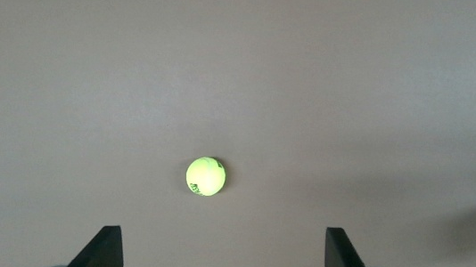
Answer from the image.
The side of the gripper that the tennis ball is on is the left.
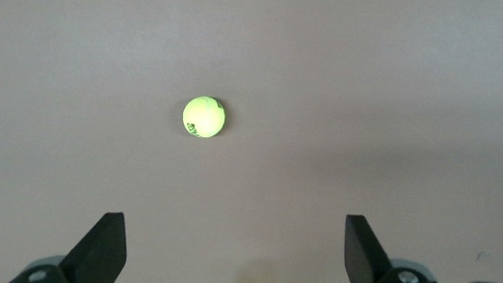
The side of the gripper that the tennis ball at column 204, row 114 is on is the left.
